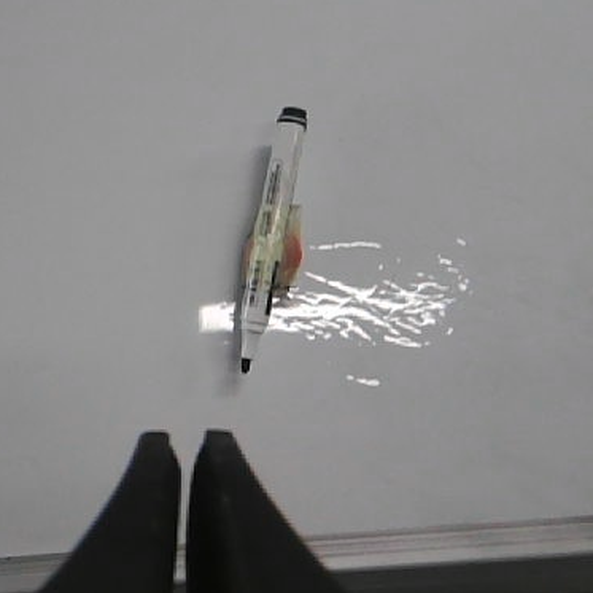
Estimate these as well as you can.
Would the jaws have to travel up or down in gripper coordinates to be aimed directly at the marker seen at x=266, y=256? down
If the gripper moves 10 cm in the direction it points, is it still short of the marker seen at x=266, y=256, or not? yes
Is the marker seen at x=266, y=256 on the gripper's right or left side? right
